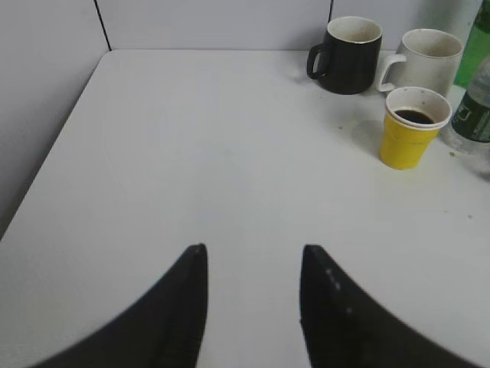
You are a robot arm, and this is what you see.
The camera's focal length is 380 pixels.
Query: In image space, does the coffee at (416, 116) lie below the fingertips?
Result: No.
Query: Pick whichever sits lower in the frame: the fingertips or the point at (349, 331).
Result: The point at (349, 331).
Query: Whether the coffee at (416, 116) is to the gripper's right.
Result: Yes.
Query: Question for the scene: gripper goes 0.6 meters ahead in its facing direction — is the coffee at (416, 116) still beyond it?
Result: No.
